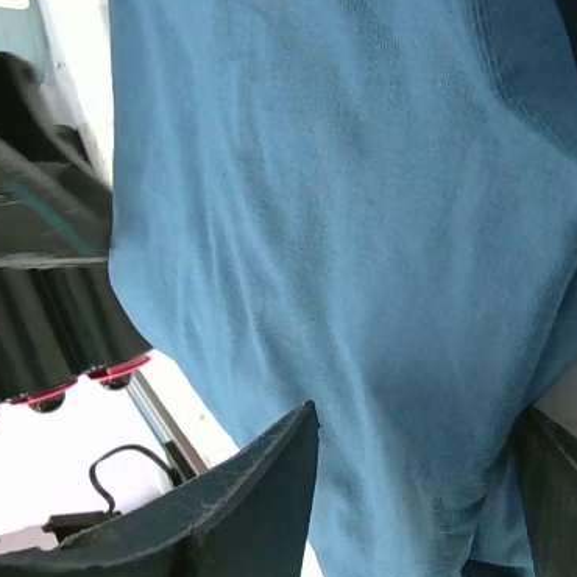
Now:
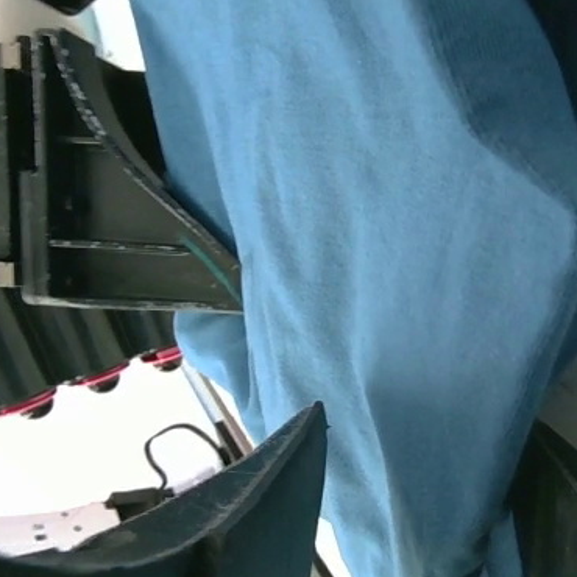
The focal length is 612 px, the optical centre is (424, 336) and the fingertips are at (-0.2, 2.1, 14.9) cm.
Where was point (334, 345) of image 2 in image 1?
[312, 304]
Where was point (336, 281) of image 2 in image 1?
[317, 242]
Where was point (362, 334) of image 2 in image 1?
[344, 294]
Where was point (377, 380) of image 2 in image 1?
[363, 338]
